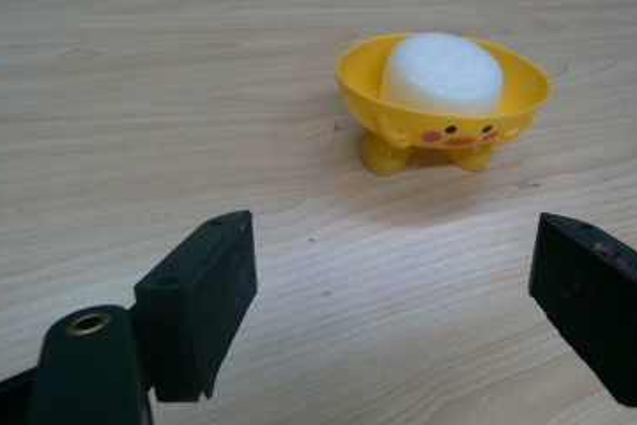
(1) Which vertical edge of the picture, right or left, is nearest to the white ball?
[1] left
[2] right
Solution: 2
(2) Does moving the white ball to the image centre require decreasing its x-coordinate?
[1] no
[2] yes
Solution: 2
